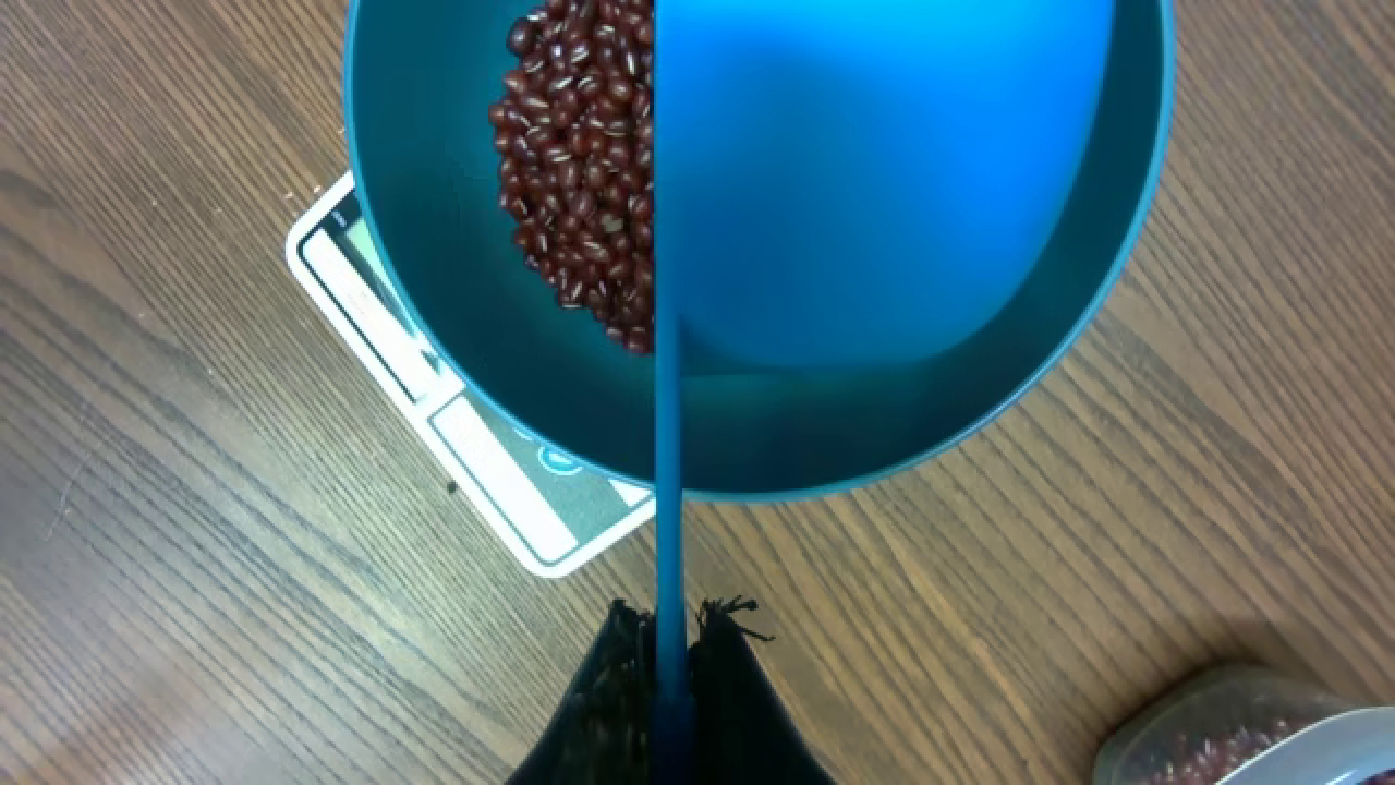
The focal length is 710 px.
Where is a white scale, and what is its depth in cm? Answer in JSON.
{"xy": [559, 511], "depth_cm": 24.3}
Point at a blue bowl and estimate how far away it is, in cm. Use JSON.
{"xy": [807, 432], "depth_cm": 17.4}
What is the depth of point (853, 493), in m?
0.25
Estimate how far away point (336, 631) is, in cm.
27.3
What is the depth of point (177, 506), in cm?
27.0
